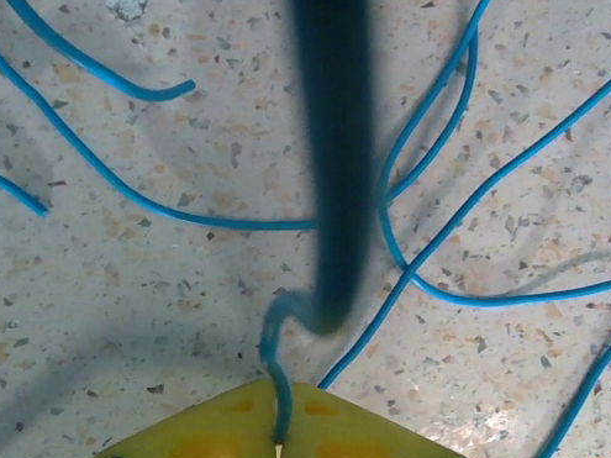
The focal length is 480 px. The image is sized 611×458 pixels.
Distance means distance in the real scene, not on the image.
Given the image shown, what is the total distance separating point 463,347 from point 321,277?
0.04 metres

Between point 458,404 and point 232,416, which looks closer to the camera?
point 232,416

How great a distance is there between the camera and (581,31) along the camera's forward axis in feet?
0.38

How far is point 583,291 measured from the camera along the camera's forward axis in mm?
110

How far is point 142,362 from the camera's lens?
9.1 centimetres

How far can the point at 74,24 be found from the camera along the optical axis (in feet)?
0.29

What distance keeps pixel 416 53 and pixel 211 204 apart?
5.5cm

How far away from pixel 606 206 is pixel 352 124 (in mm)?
65

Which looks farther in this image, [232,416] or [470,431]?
[470,431]

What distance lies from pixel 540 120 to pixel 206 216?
0.08m

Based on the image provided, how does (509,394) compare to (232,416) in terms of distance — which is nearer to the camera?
(232,416)

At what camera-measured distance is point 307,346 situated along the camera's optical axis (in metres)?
0.10

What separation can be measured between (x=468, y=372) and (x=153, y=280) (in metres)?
0.07

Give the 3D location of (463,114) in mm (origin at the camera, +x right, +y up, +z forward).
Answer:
(35, 25, 108)

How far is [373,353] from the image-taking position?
102 mm

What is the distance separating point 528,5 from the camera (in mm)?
113

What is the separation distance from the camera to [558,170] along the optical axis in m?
0.11

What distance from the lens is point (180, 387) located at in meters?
0.09

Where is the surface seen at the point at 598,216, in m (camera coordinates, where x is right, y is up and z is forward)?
(0.068, 0.003, 0.116)

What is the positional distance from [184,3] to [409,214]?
2.48 inches

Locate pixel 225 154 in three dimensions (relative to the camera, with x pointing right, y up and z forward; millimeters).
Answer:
(-16, 15, 95)
